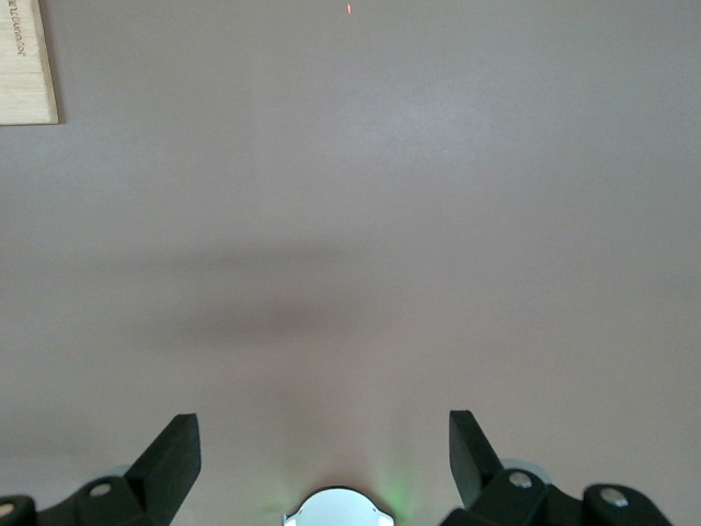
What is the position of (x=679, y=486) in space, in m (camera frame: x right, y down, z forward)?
(0.551, 0.373, 0.711)

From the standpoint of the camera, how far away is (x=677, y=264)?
0.631 meters

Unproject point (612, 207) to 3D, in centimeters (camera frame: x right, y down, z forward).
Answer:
(37.9, -8.3, 61.5)

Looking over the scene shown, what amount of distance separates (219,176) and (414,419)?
1.590 feet

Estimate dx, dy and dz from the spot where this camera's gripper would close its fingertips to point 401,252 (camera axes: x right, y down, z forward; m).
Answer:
(0.082, -0.078, 0.468)

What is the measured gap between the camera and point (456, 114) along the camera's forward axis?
1.933 ft

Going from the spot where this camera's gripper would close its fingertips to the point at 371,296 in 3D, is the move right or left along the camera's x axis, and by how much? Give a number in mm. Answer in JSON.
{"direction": "right", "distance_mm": 39}

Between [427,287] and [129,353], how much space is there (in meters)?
0.480

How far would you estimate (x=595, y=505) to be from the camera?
0.093 metres

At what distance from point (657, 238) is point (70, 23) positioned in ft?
2.899

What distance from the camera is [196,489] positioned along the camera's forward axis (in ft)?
2.367

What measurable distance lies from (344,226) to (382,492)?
0.460 metres

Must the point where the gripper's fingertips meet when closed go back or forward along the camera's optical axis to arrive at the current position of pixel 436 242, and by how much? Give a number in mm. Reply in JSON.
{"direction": "forward", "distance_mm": 464}

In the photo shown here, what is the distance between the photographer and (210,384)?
26.74 inches

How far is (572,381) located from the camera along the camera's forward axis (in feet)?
2.207

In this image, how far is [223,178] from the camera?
610 mm

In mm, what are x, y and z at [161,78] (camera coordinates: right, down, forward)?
(-265, -258, 582)

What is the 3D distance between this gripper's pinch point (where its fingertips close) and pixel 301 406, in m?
0.554

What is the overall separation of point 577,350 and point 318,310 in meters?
0.411

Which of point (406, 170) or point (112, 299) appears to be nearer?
point (406, 170)

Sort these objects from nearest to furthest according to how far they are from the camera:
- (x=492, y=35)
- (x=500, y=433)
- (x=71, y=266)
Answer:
(x=492, y=35), (x=71, y=266), (x=500, y=433)

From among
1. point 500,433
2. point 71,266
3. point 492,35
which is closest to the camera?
point 492,35

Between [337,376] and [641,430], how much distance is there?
19.96 inches

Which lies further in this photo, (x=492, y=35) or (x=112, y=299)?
(x=112, y=299)

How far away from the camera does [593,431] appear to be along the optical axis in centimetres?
69.1

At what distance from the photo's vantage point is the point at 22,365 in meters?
0.674

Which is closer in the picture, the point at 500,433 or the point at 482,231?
the point at 482,231
